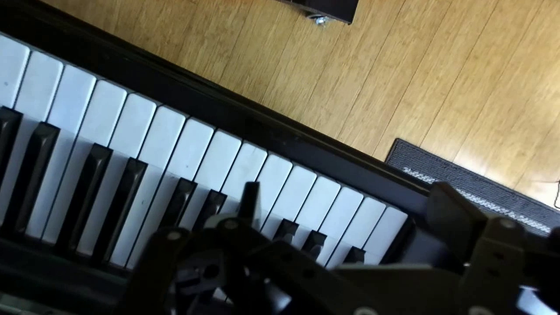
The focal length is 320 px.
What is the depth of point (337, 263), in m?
0.295
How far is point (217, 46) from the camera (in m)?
0.960
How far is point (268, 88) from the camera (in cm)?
98.5
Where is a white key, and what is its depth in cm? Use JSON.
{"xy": [245, 168], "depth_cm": 26.7}
